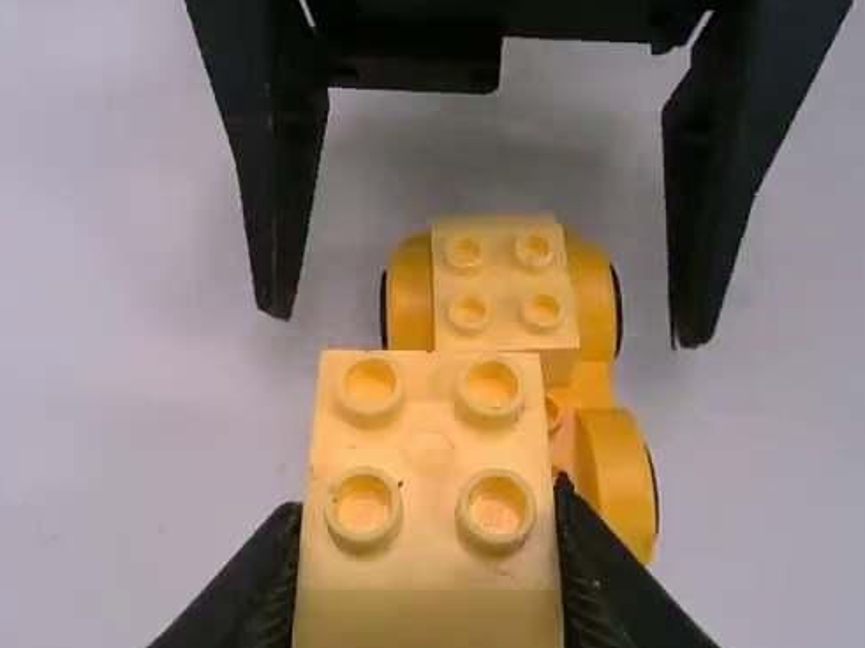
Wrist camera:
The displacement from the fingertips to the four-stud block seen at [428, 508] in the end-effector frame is 0 millimetres left, 9 millimetres up and 4 millimetres back.
